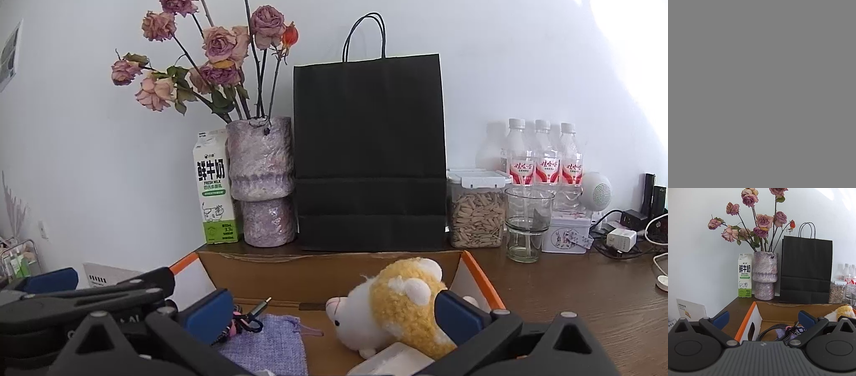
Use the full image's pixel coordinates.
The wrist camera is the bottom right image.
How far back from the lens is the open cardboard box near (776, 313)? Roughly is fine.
Around 13 inches.
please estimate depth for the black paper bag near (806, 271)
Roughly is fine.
19 inches, roughly.
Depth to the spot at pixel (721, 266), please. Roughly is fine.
Roughly 27 inches.
